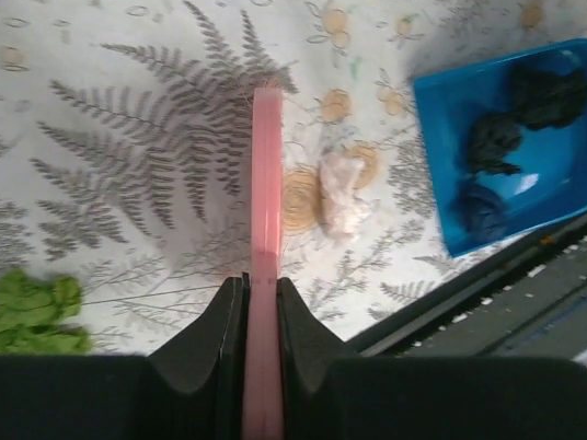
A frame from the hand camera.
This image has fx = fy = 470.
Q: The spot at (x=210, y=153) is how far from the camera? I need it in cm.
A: 24.7
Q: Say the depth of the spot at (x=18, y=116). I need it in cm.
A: 20.7
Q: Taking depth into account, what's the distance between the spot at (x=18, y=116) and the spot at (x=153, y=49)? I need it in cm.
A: 6.9
